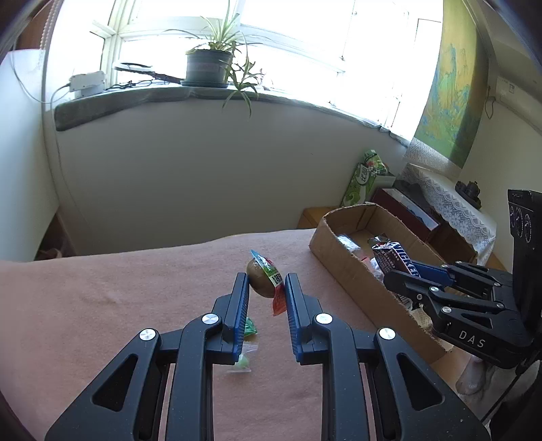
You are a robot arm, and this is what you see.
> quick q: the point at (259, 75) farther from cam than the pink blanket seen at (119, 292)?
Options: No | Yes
Yes
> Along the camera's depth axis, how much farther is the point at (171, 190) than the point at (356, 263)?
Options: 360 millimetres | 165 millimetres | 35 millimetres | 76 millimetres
360 millimetres
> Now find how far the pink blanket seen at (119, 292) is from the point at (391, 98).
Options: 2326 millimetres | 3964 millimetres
2326 millimetres
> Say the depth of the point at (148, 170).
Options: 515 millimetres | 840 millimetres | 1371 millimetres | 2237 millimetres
515 millimetres
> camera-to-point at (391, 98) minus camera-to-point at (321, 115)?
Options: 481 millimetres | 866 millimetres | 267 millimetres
866 millimetres
